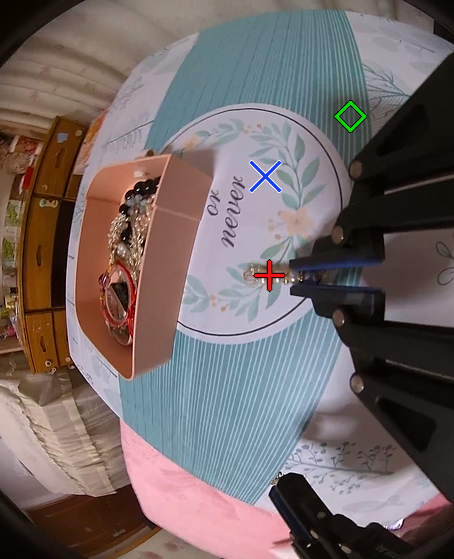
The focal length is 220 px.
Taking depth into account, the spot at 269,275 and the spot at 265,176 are 6.9 centimeters apart.
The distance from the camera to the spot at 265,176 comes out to 13.7 centimeters.
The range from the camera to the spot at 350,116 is 10.6 centimeters.
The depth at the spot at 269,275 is 13.7 centimeters.
